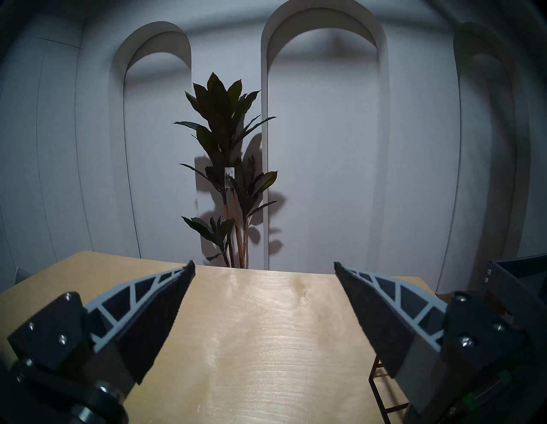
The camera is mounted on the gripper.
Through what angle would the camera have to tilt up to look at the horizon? Approximately 15°.
